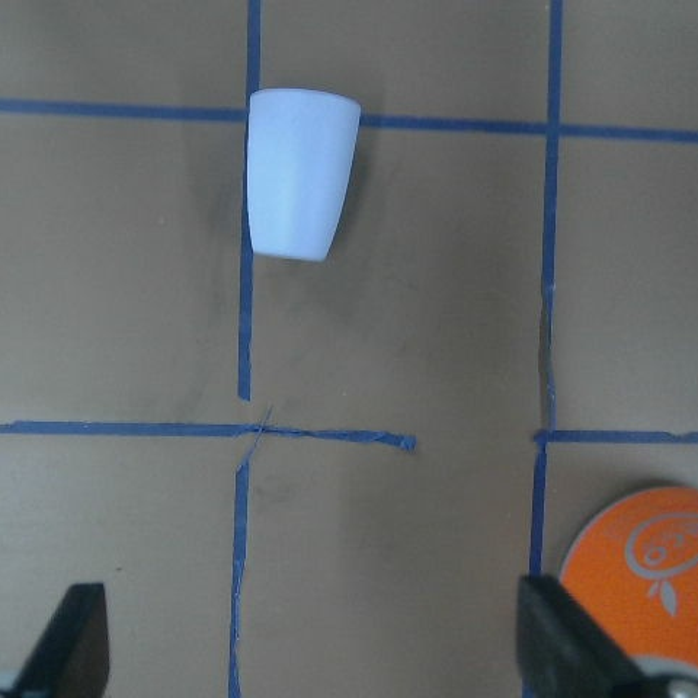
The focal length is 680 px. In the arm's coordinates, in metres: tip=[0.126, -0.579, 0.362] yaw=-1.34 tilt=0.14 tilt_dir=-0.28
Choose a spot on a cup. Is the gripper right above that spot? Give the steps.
Cup: at (301, 130)
Going straight down, the gripper lands at: (245, 435)
Gap right in the picture: about 0.037 m
Gap up in the picture: about 0.206 m
Picture right, in the arm's axes = (cos(yaw), sin(yaw)) = (cos(-1.34), sin(-1.34)) = (0.229, -0.973)
Picture up, in the arm's axes = (-sin(yaw), cos(yaw)) = (0.973, 0.229)
Move = gap right * picture right + gap up * picture up = 0.037 * (0.229, -0.973) + 0.206 * (0.973, 0.229) = (0.209, 0.011) m
Target = tip + move = (0.126, -0.579) + (0.209, 0.011) = (0.335, -0.568) m
Distance to move = sqrt(0.209^2 + 0.011^2) = 0.209 m
Lined up (within 0.02 m)? 0.209 >= 0.02, so no
